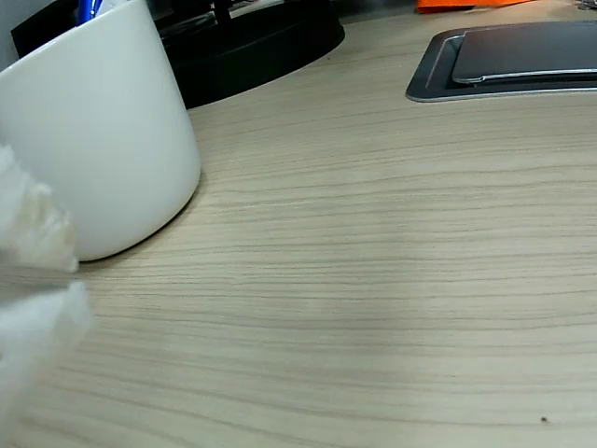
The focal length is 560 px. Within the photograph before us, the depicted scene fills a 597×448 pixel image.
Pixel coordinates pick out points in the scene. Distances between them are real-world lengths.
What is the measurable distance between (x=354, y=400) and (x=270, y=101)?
217 mm

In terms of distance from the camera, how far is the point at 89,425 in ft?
0.423

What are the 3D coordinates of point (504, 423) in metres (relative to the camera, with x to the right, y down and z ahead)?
(0.035, 0.036, 0.097)

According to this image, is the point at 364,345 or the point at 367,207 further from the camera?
the point at 367,207

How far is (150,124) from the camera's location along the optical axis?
0.187 metres

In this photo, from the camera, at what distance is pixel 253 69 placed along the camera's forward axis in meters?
0.326

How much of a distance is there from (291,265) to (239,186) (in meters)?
0.067

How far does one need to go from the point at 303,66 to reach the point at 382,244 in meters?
0.214

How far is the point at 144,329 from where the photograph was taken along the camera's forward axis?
0.158 meters

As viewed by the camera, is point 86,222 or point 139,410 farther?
point 86,222

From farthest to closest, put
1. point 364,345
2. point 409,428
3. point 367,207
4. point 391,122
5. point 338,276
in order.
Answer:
point 391,122 → point 367,207 → point 338,276 → point 364,345 → point 409,428

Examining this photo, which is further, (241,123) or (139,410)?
(241,123)

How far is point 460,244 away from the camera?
0.146 m

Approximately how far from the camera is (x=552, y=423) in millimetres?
92

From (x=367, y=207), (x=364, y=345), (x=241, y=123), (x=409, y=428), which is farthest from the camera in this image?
(x=241, y=123)

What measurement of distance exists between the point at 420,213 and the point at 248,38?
0.219 metres

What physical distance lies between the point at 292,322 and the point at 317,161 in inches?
3.52

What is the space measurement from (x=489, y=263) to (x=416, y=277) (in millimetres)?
19

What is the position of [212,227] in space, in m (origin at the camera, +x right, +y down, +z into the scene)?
(-0.040, -0.004, 0.198)

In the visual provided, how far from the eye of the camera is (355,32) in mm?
381

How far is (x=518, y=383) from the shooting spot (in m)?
0.103

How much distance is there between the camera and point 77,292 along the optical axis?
0.620 ft

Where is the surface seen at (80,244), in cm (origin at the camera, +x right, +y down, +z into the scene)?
(-9.0, 0.3, 18.8)
